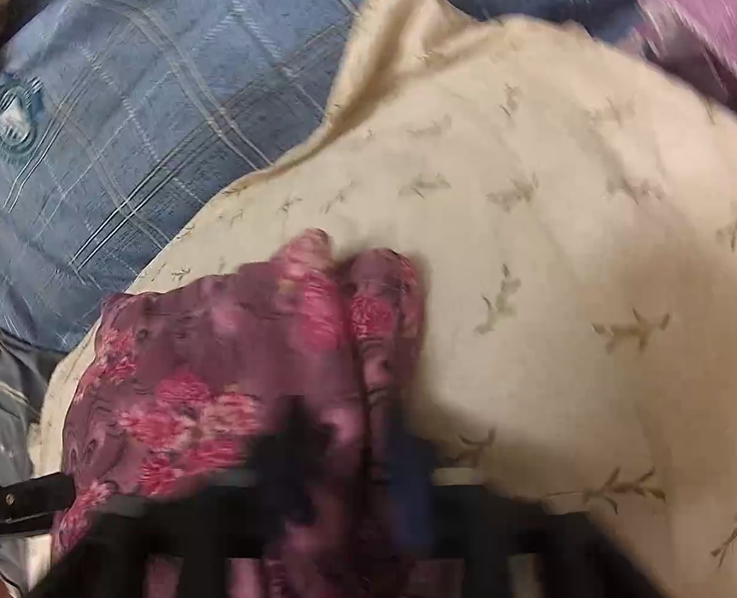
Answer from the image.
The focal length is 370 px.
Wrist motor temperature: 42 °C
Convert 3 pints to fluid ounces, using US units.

Three US pints equal 48 US fluid ounces.

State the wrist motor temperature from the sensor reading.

42 °C

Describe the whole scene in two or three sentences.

Several pieces of fabric lie together, seen from above the dark gripper at the bottom of the view. A maroon cloth with pink flowers sits on a cream fabric with a leafy sprig print. Blue plaid fabric is at the upper left, and something purple shows at the top right corner.

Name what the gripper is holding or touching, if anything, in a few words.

A maroon floral cloth

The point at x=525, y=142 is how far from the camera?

14.7 centimetres

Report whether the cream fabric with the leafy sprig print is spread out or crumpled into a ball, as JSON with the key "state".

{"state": "spread out"}

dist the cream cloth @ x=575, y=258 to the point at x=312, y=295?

9.7 centimetres

